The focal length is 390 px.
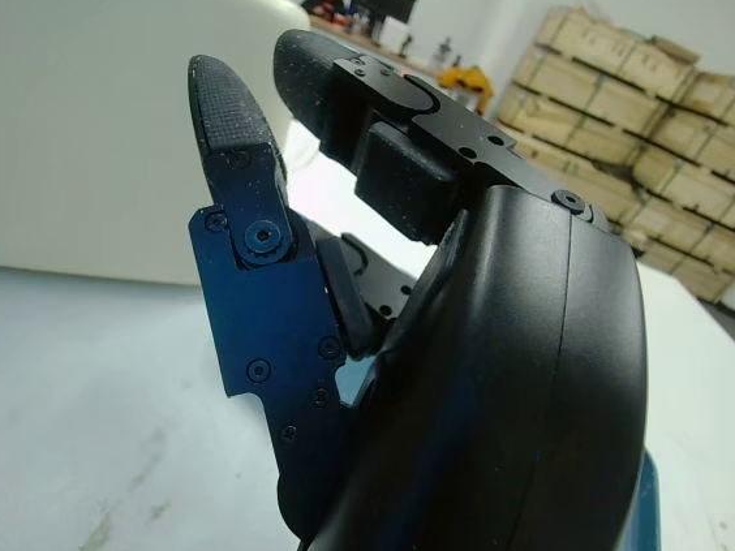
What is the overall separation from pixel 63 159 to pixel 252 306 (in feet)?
0.546

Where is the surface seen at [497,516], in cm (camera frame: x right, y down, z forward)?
(1.6, 3.0, 4.8)

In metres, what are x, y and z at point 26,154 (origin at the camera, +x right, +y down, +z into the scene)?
(-0.150, -0.054, 0.172)

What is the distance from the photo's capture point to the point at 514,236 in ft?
0.223

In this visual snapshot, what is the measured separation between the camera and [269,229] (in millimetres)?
76

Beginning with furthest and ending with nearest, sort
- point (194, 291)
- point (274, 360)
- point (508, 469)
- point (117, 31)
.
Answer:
1. point (194, 291)
2. point (117, 31)
3. point (274, 360)
4. point (508, 469)

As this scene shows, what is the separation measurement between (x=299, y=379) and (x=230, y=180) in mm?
41

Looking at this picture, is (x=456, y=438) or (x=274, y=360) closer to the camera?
(x=456, y=438)

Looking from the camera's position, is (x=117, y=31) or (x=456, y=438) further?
(x=117, y=31)

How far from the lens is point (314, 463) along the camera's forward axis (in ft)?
0.232

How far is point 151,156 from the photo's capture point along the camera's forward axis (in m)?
0.188

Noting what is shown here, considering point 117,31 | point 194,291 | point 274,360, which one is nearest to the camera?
point 274,360

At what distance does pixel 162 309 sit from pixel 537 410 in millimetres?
220

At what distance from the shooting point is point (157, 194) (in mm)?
199

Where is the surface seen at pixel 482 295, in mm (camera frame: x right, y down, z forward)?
(18, 3, 60)

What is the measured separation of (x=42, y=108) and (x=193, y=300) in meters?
0.116

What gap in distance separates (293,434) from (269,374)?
0.012 m

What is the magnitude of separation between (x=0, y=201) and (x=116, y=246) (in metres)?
0.051

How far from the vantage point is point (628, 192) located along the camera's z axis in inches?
110.33

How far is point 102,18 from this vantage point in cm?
15.2

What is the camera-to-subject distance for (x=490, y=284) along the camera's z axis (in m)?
0.061

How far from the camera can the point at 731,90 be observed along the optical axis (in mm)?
2312

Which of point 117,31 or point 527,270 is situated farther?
point 117,31
